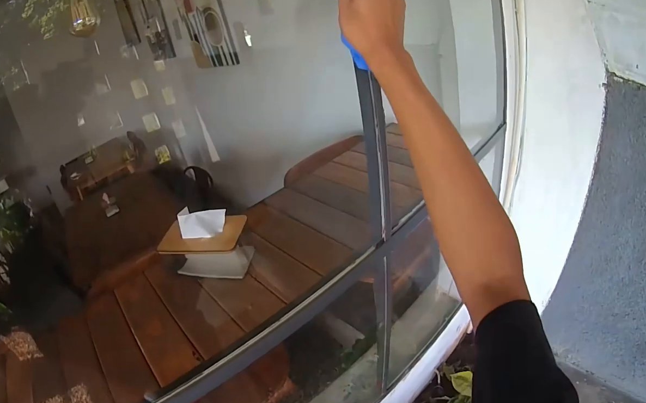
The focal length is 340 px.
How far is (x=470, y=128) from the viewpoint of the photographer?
3.012 ft

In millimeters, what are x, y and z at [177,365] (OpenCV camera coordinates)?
(-265, 318, 538)

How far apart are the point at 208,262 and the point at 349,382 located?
1.889 ft

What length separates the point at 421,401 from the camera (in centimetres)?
120.8

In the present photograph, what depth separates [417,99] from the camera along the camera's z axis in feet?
0.984

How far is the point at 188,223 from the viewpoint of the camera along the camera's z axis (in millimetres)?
697

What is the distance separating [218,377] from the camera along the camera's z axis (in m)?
0.372

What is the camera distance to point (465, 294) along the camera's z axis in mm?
296

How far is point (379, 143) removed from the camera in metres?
0.454

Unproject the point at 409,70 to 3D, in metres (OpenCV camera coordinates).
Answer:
(0.089, -0.128, 0.307)

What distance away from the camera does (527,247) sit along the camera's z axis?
118.5cm

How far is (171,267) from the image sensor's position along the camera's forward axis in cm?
76.8

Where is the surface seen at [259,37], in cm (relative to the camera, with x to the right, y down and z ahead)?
(-34.9, -98.6, 180.4)
